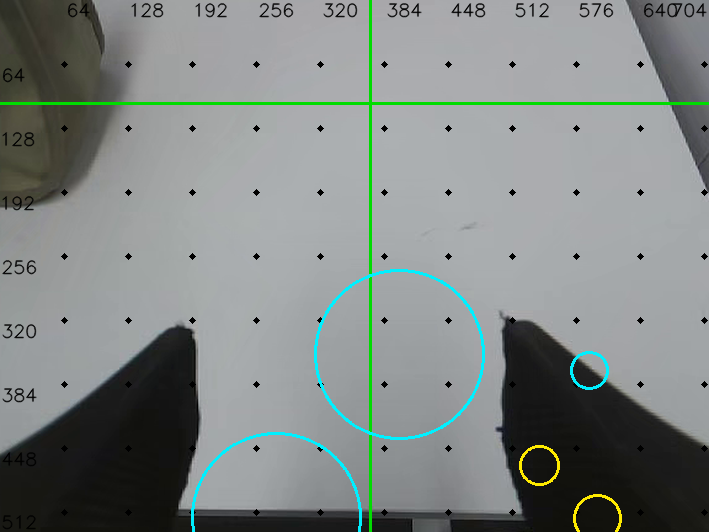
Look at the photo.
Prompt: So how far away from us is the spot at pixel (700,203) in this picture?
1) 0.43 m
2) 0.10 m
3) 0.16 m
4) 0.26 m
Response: 1

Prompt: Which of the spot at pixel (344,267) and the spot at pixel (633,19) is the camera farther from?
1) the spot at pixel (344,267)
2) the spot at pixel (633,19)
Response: 2

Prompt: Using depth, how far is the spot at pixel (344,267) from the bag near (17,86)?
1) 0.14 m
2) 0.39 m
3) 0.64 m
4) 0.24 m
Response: 4

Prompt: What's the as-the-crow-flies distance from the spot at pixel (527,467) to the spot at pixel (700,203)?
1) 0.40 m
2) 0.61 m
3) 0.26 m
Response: 1

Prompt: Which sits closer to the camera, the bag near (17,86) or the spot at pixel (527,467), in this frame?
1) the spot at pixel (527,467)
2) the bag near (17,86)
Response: 1

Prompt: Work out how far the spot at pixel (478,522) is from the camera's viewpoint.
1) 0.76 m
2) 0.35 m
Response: 2

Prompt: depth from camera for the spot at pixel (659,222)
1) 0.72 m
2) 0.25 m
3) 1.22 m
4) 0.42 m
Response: 4

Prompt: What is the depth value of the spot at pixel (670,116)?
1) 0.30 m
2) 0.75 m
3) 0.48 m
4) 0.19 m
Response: 3

